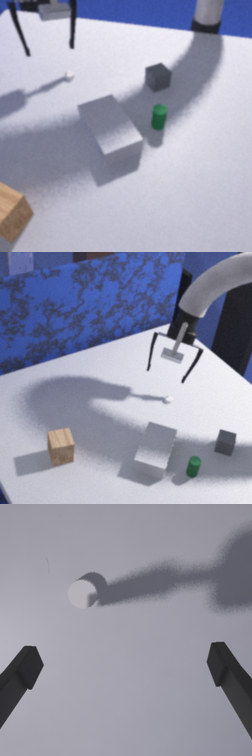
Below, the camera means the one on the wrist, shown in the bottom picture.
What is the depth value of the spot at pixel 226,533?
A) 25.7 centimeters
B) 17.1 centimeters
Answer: B
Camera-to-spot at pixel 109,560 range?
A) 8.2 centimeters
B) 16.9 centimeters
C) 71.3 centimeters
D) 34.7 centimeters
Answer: B
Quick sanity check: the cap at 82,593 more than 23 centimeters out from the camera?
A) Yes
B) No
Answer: B
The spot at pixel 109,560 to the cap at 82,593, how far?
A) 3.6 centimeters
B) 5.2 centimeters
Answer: A
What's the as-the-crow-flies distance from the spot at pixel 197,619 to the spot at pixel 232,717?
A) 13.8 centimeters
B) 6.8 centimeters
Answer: A
